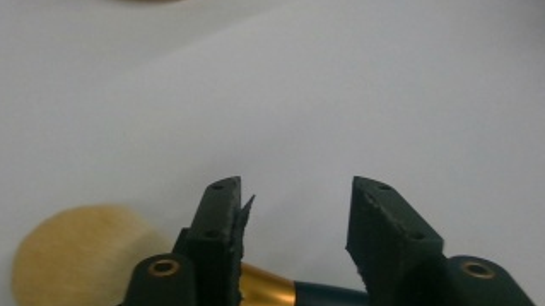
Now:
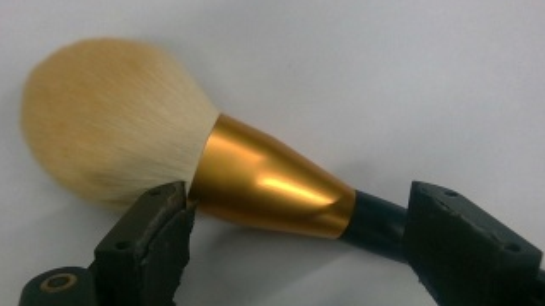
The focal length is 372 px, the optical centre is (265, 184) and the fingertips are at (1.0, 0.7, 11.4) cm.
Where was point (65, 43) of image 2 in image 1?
[49, 215]
